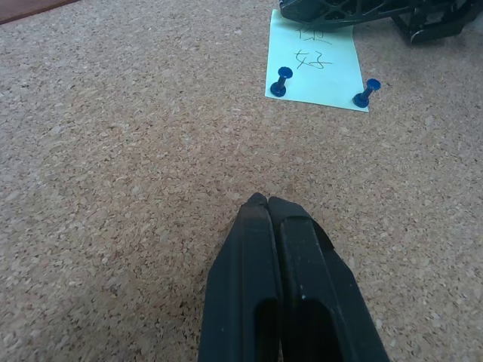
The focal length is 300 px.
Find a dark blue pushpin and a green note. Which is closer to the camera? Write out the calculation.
Dark blue pushpin: at (285, 73), depth ≈ 13.5 cm
Green note: at (322, 60), depth ≈ 16.3 cm
Depths: 13.5 < 16.3
Answer: dark blue pushpin
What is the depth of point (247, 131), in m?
0.128
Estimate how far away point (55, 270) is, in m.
0.089
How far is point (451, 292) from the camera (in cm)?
10.0
